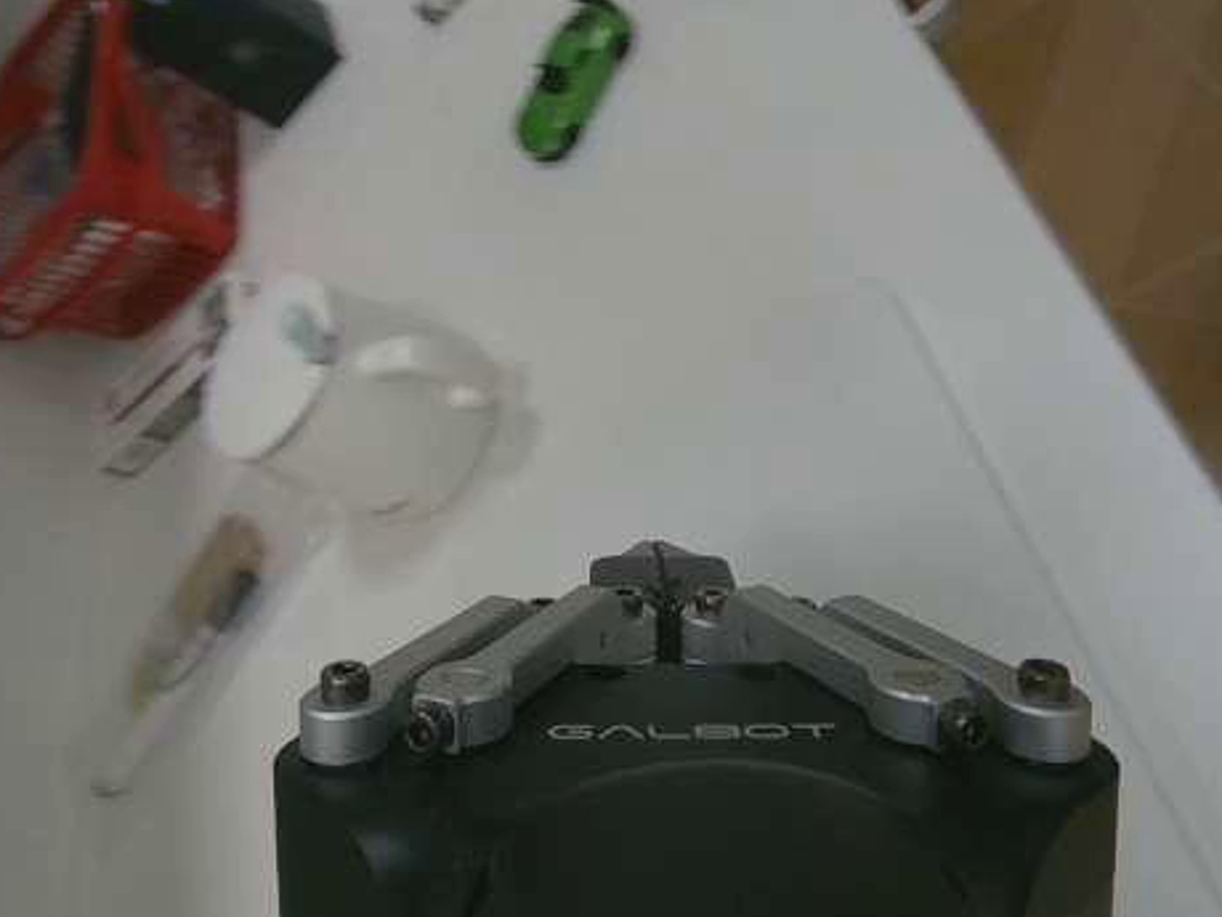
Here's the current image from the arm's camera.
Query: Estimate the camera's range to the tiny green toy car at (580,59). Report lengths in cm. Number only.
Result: 49.9
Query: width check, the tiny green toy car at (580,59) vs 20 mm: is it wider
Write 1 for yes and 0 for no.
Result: 1
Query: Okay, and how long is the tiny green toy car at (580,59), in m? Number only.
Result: 0.080
